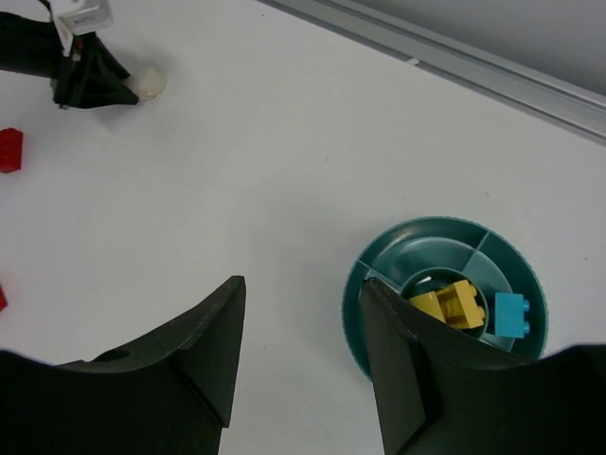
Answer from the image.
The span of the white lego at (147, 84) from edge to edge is 4.8 cm.
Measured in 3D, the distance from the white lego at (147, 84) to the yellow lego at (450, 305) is 47.3 cm.
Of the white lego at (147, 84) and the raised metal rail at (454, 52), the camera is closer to the raised metal rail.
